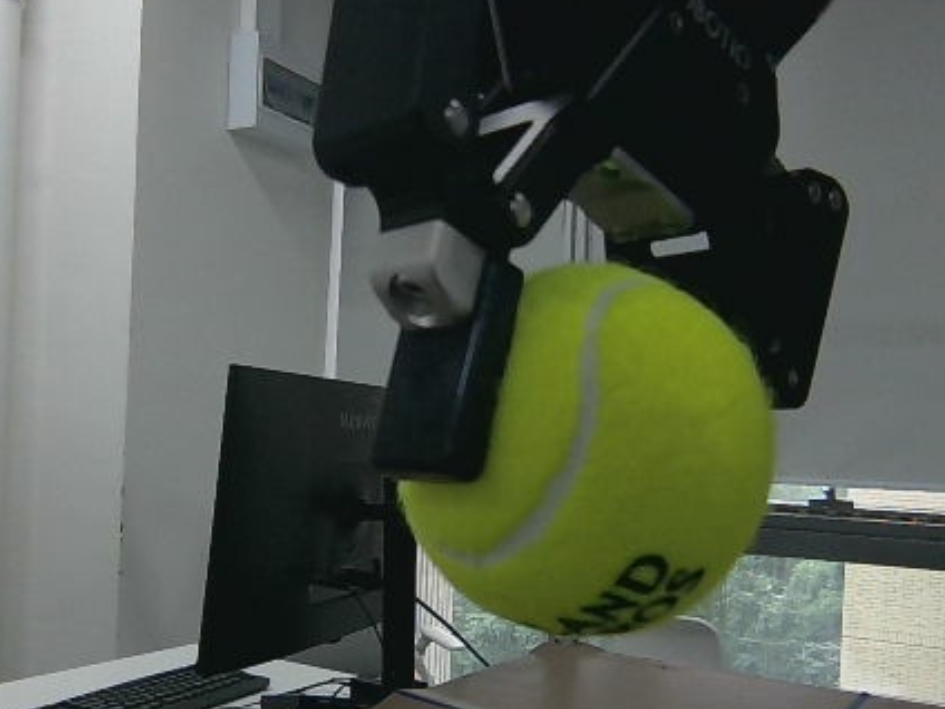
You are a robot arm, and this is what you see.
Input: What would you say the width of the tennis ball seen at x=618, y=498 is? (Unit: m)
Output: approx. 0.054m
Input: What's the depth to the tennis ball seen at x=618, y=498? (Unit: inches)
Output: approx. 7.0in
